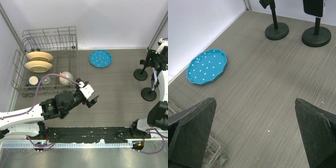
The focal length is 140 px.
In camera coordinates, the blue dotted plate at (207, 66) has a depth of 0.628m.
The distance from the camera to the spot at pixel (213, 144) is 0.436m.
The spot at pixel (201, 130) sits 0.112m from the camera.
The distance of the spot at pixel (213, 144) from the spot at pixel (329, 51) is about 0.520m.
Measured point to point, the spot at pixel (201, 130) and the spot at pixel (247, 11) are 0.847m apart.
